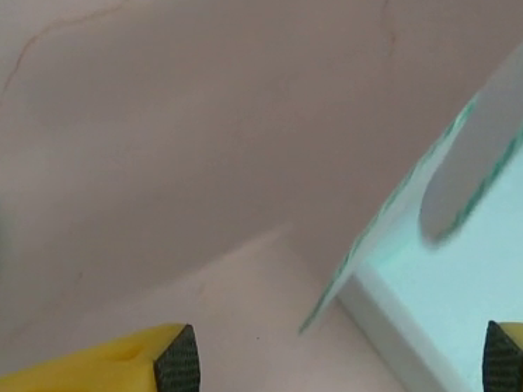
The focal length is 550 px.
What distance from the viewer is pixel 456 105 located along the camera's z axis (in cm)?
24.0

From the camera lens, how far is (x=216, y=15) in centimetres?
24.9

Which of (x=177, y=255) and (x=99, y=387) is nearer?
(x=99, y=387)

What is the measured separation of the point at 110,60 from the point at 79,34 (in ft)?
0.06

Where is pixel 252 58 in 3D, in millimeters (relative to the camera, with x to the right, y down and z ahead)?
(-4, -61, 242)

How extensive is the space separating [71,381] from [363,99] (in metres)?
0.19

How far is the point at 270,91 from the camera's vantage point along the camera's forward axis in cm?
23.7

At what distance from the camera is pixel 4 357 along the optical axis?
0.20m

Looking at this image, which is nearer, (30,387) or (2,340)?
(30,387)

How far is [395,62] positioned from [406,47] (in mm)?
12

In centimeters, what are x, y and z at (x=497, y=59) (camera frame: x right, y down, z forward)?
(11.3, -6.6, 25.0)

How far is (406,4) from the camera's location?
0.26 m

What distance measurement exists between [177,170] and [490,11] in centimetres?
17.3

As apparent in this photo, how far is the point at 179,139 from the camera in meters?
0.23

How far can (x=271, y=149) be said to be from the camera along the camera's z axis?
8.94 inches

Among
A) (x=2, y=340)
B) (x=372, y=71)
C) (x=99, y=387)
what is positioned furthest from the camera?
(x=372, y=71)

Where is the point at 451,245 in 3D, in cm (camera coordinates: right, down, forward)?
(7.5, 2.0, 21.5)

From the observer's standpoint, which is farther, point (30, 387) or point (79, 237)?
point (79, 237)

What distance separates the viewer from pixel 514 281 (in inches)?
8.31

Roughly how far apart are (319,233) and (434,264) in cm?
4.7

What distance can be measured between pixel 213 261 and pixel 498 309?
0.362ft

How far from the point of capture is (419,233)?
0.21 metres

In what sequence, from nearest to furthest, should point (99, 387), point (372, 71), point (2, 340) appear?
point (99, 387) → point (2, 340) → point (372, 71)
